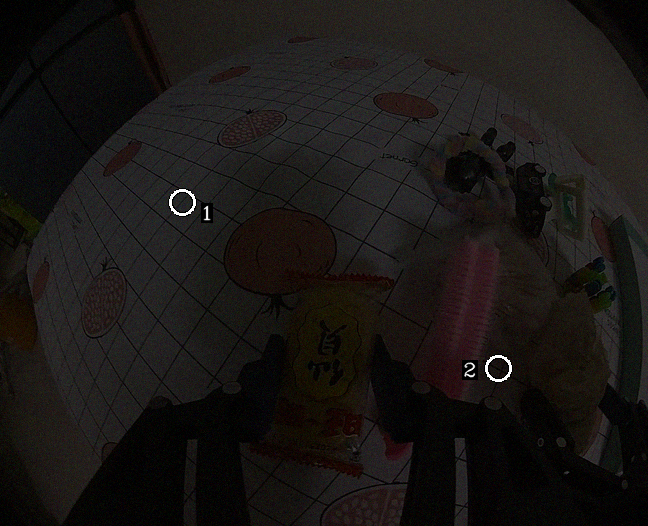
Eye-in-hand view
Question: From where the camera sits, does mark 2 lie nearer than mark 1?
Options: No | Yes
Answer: Yes

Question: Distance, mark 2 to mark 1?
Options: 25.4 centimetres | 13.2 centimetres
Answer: 25.4 centimetres

